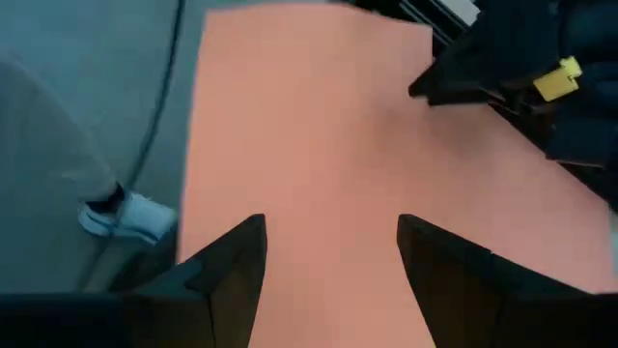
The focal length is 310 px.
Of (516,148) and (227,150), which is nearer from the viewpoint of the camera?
(227,150)

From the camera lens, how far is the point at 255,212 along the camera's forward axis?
0.19 m

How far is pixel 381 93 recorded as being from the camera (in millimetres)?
290

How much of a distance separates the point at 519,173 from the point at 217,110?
1.035ft

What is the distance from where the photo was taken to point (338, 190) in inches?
8.78

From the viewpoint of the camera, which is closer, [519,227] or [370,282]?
[370,282]

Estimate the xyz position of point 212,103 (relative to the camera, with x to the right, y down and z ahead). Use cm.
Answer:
(-6.5, -4.8, 21.4)

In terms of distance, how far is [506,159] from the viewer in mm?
334

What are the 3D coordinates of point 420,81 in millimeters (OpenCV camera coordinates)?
(98, -81, 273)

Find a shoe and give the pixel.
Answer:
(126, 215)

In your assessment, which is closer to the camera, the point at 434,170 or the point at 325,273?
the point at 325,273

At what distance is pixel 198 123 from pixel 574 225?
15.56 inches

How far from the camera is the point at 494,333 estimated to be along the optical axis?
2.38 inches

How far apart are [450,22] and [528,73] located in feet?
0.73

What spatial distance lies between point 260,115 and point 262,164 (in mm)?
40

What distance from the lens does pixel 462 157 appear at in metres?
0.30

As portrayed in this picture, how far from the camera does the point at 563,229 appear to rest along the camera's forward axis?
326mm

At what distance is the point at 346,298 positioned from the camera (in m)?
0.19
